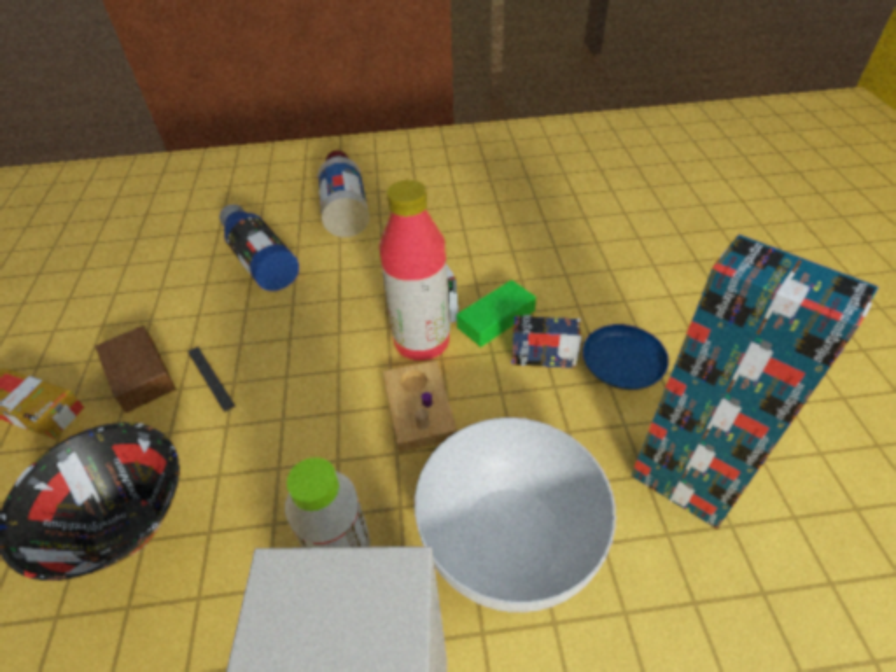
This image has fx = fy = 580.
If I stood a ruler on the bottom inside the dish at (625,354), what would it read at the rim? approx. 1cm
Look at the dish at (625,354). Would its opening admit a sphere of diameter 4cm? yes
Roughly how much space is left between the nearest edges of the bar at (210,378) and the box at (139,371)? approx. 2cm
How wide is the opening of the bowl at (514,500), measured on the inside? approx. 13cm
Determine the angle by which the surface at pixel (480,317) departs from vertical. approx. 89°
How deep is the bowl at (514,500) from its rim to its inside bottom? approx. 5cm
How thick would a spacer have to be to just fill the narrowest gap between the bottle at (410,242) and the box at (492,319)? approx. 1cm
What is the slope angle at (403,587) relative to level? approx. 0°
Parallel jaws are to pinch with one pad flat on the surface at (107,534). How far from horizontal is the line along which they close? approx. 90°
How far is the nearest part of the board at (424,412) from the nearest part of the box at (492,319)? approx. 5cm
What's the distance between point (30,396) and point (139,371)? approx. 9cm
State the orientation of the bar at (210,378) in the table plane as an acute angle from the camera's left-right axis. approx. 53°
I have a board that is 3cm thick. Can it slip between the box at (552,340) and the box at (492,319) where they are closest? no
